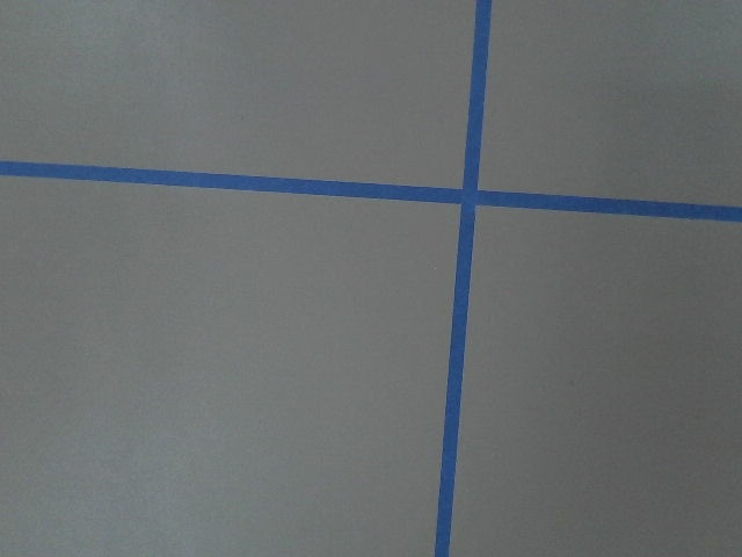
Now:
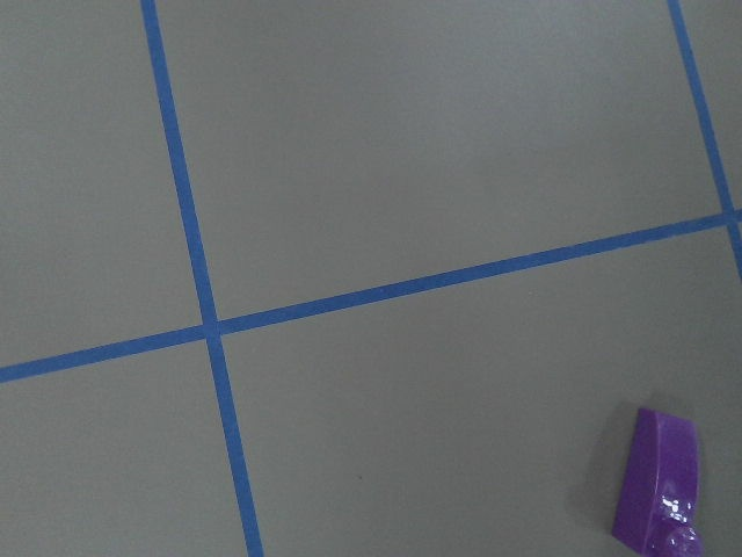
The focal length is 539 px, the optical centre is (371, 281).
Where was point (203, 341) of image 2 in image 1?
[458, 206]
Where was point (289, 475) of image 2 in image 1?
[503, 358]
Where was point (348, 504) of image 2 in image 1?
[552, 404]
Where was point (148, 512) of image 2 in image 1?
[366, 350]
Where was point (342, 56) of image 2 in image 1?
out of view
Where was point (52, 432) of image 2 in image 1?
[299, 250]
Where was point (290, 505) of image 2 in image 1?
[496, 387]
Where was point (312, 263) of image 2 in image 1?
[589, 157]
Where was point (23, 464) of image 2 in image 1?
[267, 272]
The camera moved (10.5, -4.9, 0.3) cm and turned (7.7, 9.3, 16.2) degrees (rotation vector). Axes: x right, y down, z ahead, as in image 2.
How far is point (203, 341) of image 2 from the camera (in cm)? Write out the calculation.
In image 1: (458, 206)
Lens distortion: small
Without the rotation = (458, 206) rotated by (-7.7, -9.3, -16.2) degrees = (357, 270)
Shift in x = 357 − 203 = 154 px
Pixels from centre = 357 − 371 = -14 px
Depth = (focal length × move right − pixels from centre × move ahead) ÷ shift = (539 × 10.5 − (-14) × 0.3) ÷ 154 = (5659.5 − (-4.2)) ÷ 154 = 5663.7 ÷ 154 = 36.8 cm
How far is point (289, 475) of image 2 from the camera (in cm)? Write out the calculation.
In image 1: (503, 358)
Lens distortion: small
Without the rotation = (503, 358) rotated by (-7.7, -9.3, -16.2) degrees = (442, 402)
Shift in x = 442 − 289 = 153 px
Pixels from centre = 442 − 371 = 71 px
Depth = (focal length × move right − pixels from centre × move ahead) ÷ shift = (539 × 10.5 − 71 × 0.3) ÷ 153 = (5659.5 − 21.3) ÷ 153 = 5638.2 ÷ 153 = 36.9 cm
